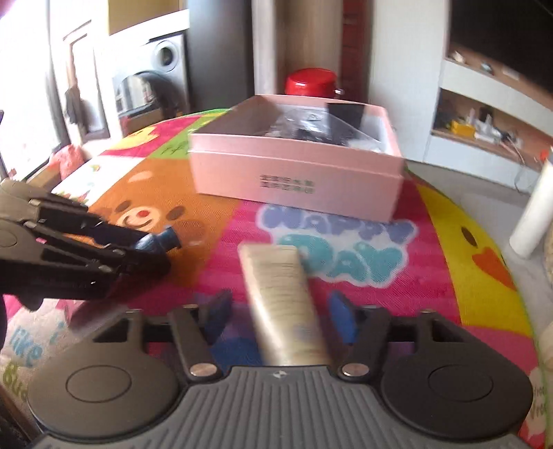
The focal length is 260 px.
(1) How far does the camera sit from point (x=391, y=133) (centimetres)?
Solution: 24.1 cm
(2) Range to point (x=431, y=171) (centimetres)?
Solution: 147.6 cm
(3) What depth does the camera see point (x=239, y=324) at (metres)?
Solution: 0.151 m
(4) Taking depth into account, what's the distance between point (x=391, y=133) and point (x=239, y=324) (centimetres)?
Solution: 23.4 cm
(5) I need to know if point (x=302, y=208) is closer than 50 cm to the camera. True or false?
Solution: true
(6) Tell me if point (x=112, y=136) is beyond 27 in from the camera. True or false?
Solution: true
